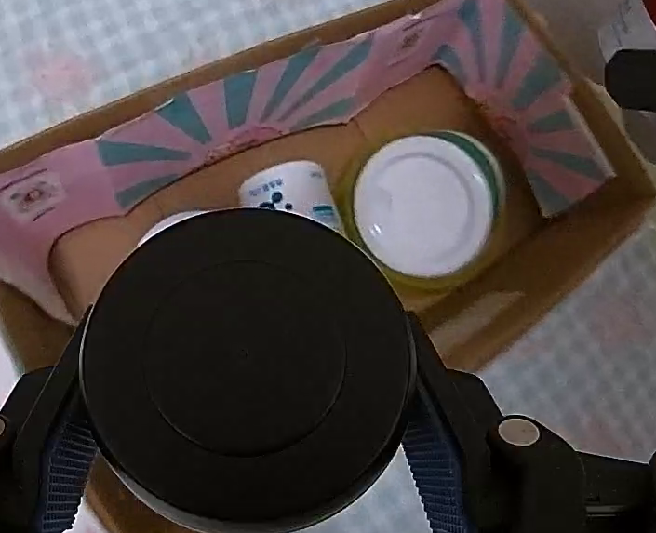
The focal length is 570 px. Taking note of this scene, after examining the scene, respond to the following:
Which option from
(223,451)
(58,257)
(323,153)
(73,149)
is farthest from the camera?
(323,153)

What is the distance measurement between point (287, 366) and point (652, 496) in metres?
0.06

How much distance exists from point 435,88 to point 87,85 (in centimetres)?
22.2

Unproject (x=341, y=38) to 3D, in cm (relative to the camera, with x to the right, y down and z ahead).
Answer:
(0.8, -11.5, 27.5)

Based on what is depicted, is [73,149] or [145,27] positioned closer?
[73,149]

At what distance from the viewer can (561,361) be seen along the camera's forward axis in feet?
1.08

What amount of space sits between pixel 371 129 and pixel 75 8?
8.02 inches

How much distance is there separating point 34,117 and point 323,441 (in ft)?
0.96

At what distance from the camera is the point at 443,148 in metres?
0.26

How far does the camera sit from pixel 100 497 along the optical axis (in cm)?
18.2

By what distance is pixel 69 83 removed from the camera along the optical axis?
0.995 ft

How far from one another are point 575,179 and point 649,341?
0.437 ft

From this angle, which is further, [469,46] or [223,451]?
[469,46]

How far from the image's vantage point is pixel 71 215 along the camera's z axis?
26.5 centimetres

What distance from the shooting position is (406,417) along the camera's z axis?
0.09m

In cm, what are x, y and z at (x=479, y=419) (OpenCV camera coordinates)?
(2.5, 2.5, 8.8)

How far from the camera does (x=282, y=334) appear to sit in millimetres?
93

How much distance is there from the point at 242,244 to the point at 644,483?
0.08m

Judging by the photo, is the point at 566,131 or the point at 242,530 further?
the point at 566,131

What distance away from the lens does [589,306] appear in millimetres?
345

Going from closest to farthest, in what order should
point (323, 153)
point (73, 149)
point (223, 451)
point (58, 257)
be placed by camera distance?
1. point (223, 451)
2. point (73, 149)
3. point (58, 257)
4. point (323, 153)

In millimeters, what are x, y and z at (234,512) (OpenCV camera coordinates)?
(-13, 38, 82)

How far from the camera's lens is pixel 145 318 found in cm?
9.3
